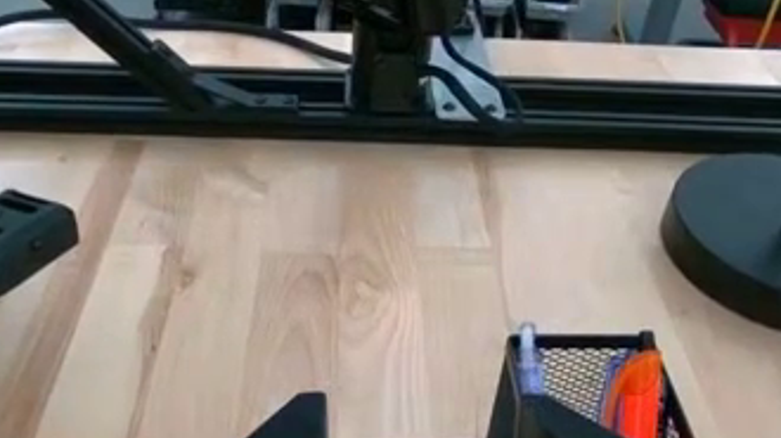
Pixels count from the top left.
Q: To find the orange pen located at (633, 406) in a copy of this photo rotated 180 degrees, should you look on the left or right?
A: Left
Q: Holding the gripper still, which way must the orange pen located at (633, 406) be shifted, right or left as the camera sees it, to end up at the gripper?
A: Left
